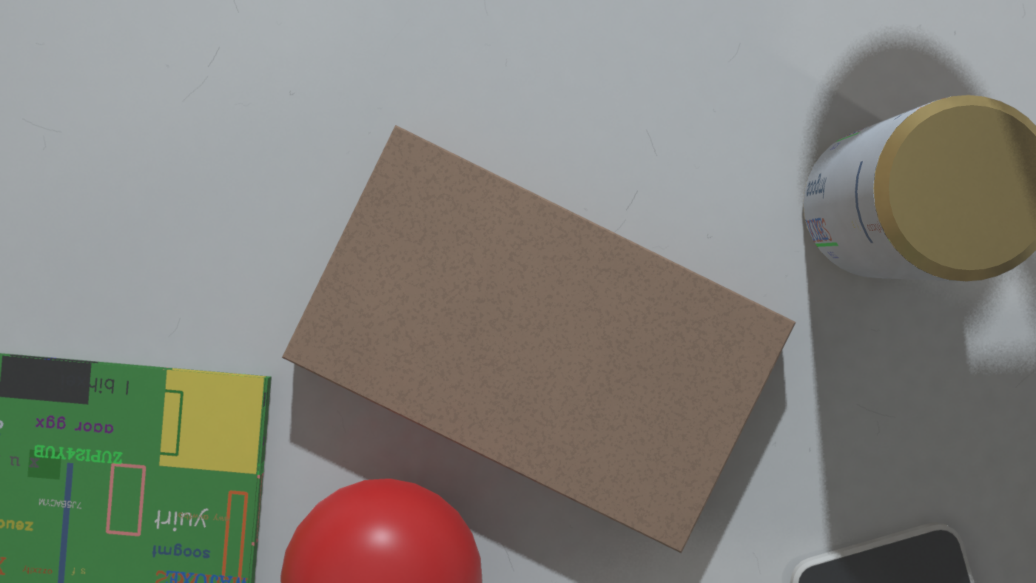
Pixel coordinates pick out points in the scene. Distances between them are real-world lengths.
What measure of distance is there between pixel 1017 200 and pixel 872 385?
0.476 ft

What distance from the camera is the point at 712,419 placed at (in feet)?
1.798

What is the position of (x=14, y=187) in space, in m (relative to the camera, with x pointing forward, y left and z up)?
(0.578, 0.224, 0.046)

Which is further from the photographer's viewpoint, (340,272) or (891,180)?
(340,272)

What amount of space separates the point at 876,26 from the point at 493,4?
0.170m

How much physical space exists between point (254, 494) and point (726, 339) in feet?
0.710

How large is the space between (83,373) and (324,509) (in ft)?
0.428

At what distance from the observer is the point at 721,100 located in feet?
1.897

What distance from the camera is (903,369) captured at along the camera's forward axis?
0.581m

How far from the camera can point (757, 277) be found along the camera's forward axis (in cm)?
58.0

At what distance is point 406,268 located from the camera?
54.7 cm

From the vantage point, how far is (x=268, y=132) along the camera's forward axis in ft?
1.897

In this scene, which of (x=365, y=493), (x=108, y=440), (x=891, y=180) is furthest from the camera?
(x=108, y=440)

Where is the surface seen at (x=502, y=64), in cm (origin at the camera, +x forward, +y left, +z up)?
(57.8, 0.7, 10.1)

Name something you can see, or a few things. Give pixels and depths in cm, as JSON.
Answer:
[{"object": "can", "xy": [929, 194], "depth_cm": 45.7}]

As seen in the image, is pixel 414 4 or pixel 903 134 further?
pixel 414 4

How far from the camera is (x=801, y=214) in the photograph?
57.9 centimetres

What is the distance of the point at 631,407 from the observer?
548mm
